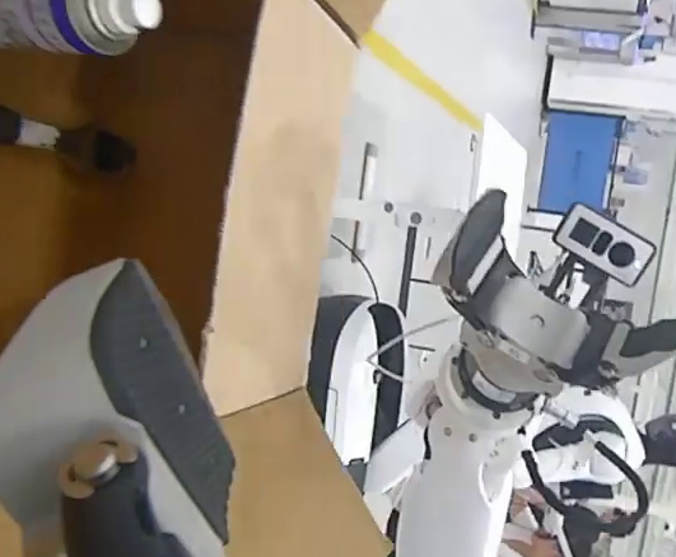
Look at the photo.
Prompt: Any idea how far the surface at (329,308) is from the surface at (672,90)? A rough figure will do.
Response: I get 498 centimetres.

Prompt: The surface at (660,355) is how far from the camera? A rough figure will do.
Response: Roughly 28 centimetres from the viewpoint.

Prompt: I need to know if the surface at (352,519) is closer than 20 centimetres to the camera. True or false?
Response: false

